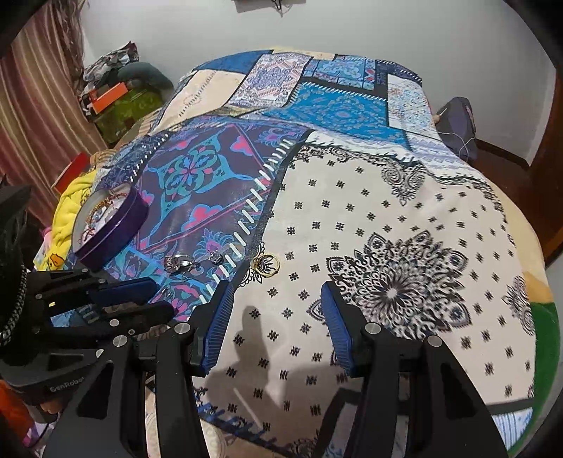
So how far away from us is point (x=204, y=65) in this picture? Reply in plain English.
The camera sees point (x=204, y=65) at a depth of 53.2 cm.
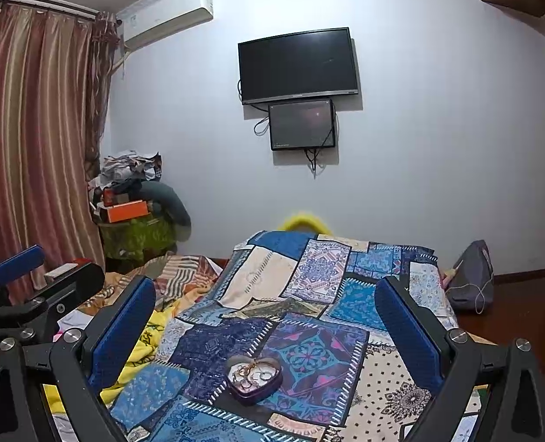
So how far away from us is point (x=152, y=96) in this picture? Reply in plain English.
The camera sees point (x=152, y=96) at a depth of 182.2 cm.
